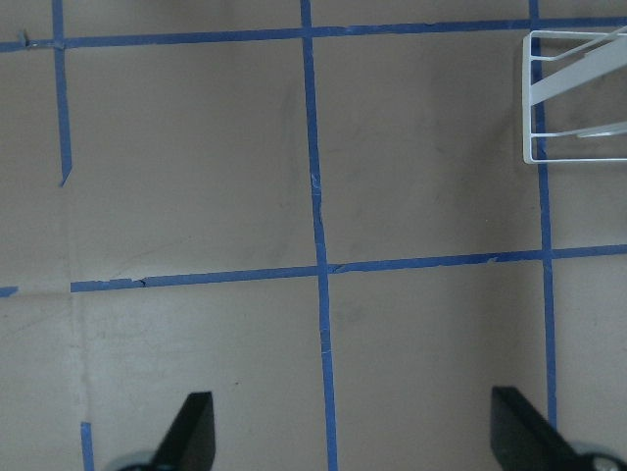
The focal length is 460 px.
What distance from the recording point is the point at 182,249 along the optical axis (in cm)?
45.6

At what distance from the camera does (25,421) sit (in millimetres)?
452

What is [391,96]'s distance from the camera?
0.463 metres

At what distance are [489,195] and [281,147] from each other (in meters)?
0.220

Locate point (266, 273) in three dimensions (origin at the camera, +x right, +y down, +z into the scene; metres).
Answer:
(-0.049, 0.038, 0.462)

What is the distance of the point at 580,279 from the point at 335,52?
349 millimetres

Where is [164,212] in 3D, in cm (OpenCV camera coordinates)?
(-15.1, -2.3, 45.4)

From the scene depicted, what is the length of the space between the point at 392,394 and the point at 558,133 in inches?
12.65

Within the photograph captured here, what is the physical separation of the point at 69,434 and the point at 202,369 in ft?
0.484

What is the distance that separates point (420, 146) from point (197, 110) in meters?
0.228

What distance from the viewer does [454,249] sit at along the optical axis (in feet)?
1.552

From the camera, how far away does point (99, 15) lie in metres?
0.444

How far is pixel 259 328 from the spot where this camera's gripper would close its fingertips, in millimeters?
313

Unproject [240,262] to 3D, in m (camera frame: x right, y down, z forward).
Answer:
(-0.076, 0.027, 0.460)

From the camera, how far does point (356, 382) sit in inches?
18.56

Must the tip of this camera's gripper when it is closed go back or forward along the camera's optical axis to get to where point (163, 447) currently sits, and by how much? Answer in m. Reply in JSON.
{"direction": "back", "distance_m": 0.047}

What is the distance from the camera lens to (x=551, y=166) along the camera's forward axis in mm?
476

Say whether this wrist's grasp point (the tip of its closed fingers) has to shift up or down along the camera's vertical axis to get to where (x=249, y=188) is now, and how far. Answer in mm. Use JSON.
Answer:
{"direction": "up", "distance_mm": 104}

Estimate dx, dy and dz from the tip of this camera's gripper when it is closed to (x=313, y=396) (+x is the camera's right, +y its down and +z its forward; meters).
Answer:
(-0.014, 0.108, 0.309)

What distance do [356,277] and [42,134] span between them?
34.0cm

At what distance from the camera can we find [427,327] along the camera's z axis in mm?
474

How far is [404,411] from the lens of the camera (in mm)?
476

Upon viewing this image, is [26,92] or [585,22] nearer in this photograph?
[26,92]
